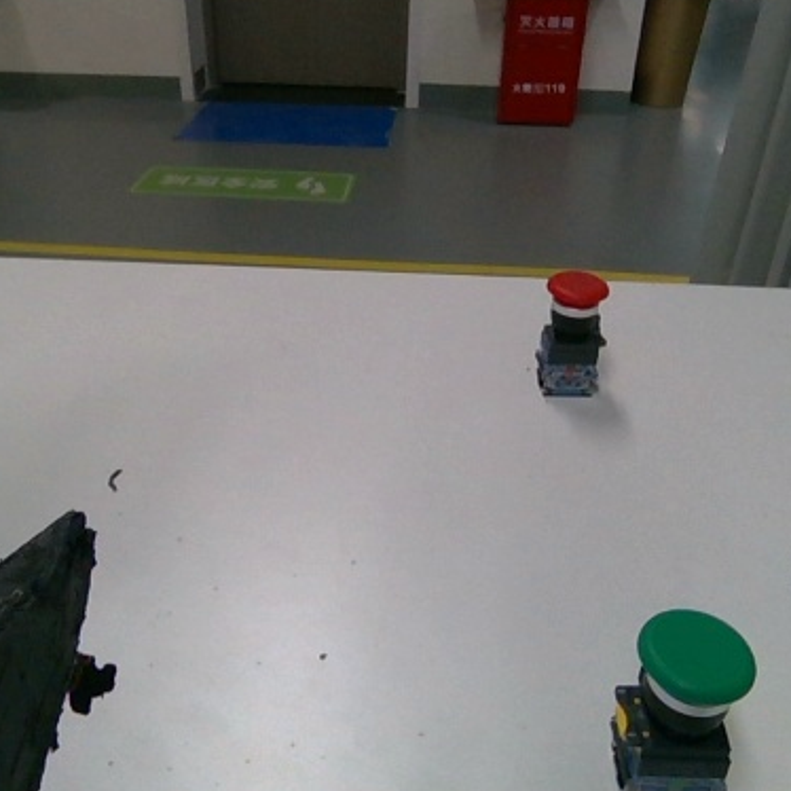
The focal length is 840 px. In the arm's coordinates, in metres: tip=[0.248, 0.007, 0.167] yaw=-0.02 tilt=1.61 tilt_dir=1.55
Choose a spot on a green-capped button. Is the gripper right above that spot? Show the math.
Green-capped button: at (679, 701)
Where the gripper would land: below the image
Offset right in the image ≈ 0.089 m
Offset up in the image ≈ 0.107 m
Image right, in the arm's axes = (cos(yaw), sin(yaw)) = (cos(-0.02), sin(-0.02)) = (1.000, -0.020)
Image up, in the arm's axes = (-sin(yaw), cos(yaw)) = (0.020, 1.000)
Move = offset right * image right + offset up * image up = 0.089 * (1.000, -0.020) + 0.107 * (0.020, 1.000) = (0.091, 0.105) m
Target = tip + move = (0.248, 0.007) + (0.091, 0.105) = (0.339, 0.112) m
Distance to move = sqrt(0.091^2 + 0.105^2) = 0.139 m
Lined up (within 0.02 m)? 0.139 >= 0.02, so no
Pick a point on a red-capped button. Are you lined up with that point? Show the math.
Red-capped button: at (574, 335)
Where the gripper would land: below the image
Offset right in the image ≈ 0.114 m
Offset up in the image ≈ 0.382 m
Image right, in the arm's axes = (cos(yaw), sin(yaw)) = (cos(-0.02), sin(-0.02)) = (1.000, -0.020)
Image up, in the arm's axes = (-sin(yaw), cos(yaw)) = (0.020, 1.000)
Move = offset right * image right + offset up * image up = 0.114 * (1.000, -0.020) + 0.382 * (0.020, 1.000) = (0.122, 0.380) m
Target = tip + move = (0.248, 0.007) + (0.122, 0.380) = (0.370, 0.387) m
Distance to move = sqrt(0.122^2 + 0.380^2) = 0.399 m
Lined up (within 0.02 m)? 0.399 >= 0.02, so no
